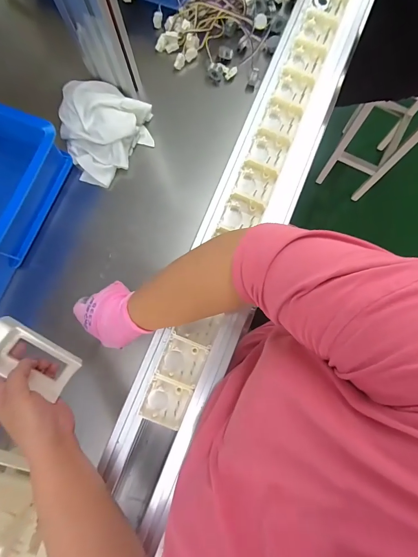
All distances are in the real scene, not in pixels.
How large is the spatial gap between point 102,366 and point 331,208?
1228 mm

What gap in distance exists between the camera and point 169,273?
37.1 cm

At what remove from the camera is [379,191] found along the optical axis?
140.3cm

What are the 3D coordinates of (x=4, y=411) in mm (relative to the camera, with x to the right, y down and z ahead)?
(-204, 133, 316)

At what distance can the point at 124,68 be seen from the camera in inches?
21.10

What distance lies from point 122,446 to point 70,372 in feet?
0.364

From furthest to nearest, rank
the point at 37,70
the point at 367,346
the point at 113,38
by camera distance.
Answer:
the point at 37,70 > the point at 113,38 > the point at 367,346

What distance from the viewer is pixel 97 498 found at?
327 millimetres

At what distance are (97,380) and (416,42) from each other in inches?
41.61

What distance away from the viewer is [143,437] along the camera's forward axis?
492mm

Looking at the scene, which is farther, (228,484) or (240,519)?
(228,484)

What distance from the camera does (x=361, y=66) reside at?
850 millimetres

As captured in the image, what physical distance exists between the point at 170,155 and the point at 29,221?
394 millimetres

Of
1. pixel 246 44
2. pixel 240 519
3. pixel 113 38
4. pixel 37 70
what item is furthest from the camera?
pixel 37 70

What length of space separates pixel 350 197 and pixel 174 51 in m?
1.044

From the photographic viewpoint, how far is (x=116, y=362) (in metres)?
0.553

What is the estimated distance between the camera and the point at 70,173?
572 mm

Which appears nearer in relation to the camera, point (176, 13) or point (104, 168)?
point (104, 168)

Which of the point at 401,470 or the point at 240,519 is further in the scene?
the point at 240,519

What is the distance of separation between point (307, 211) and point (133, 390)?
1233mm

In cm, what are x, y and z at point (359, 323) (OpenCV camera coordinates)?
(8.6, 2.6, 18.1)

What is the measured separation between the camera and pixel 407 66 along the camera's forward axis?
2.676 ft

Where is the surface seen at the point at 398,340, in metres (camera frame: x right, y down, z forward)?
(0.097, 0.031, 0.161)
